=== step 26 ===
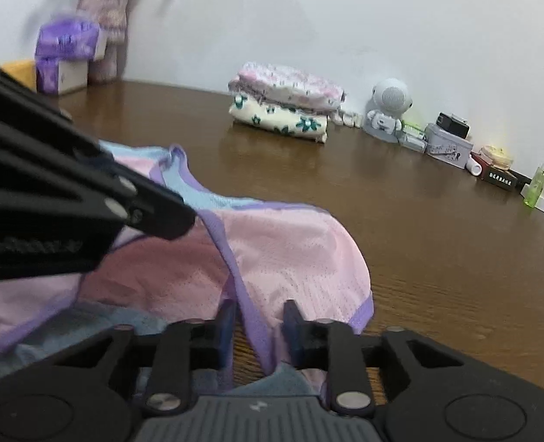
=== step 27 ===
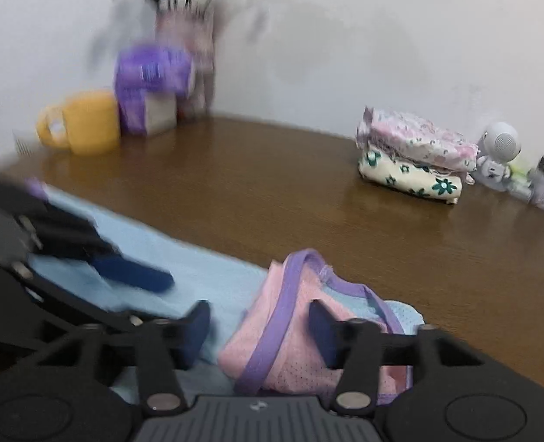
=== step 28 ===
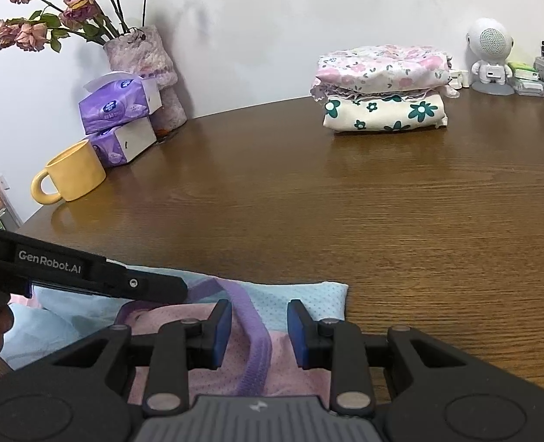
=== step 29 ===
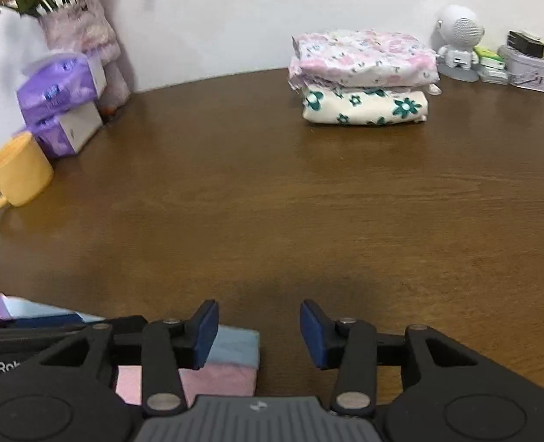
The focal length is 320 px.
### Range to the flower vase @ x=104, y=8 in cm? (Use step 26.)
~52.4cm

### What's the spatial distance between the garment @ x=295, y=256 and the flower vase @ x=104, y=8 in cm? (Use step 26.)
~69.7cm

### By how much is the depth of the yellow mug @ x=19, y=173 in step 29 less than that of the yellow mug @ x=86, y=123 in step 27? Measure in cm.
6.8cm

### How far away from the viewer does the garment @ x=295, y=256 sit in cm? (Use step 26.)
~20.2cm

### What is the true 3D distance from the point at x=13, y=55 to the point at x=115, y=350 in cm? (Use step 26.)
~115.4cm

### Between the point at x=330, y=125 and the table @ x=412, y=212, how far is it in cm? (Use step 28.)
~18.8cm

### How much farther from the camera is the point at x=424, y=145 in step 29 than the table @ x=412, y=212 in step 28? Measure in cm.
9.8cm

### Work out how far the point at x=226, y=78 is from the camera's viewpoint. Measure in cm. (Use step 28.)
~65.3cm

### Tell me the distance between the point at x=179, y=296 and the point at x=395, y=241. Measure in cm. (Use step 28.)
~15.1cm

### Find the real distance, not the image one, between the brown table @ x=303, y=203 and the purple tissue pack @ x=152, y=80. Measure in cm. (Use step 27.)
~34.6cm

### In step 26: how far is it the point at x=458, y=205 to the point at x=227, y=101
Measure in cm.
~46.8cm

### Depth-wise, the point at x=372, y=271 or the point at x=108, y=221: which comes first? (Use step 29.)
the point at x=372, y=271

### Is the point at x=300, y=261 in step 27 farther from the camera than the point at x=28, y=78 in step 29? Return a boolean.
false

